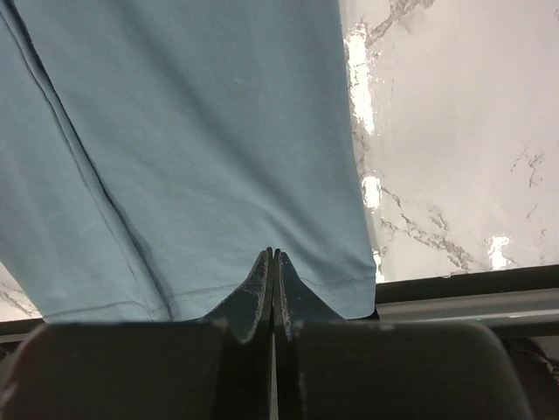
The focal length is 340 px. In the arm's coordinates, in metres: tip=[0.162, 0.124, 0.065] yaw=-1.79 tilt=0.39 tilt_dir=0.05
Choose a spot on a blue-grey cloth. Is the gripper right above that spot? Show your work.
Blue-grey cloth: pixel (175, 139)
Spot straight below the gripper: (284, 200)
Offset right in the picture ≈ -0.060 m
Offset up in the picture ≈ 0.035 m
Picture right, in the arm's axes = (cos(yaw), sin(yaw)) = (cos(-1.79), sin(-1.79)) = (-0.217, -0.976)
Picture up, in the arm's axes = (-sin(yaw), cos(yaw)) = (0.976, -0.217)
Move = offset right · picture right + offset up · picture up = -0.060 · (-0.217, -0.976) + 0.035 · (0.976, -0.217) = (0.047, 0.051) m
New position = tip + move = (0.162, 0.124) + (0.047, 0.051) = (0.209, 0.175) m
Length of the move = √(0.047² + 0.051²) = 0.069 m
Lined up (within 0.02 m)? 0.069 ≥ 0.02, so no
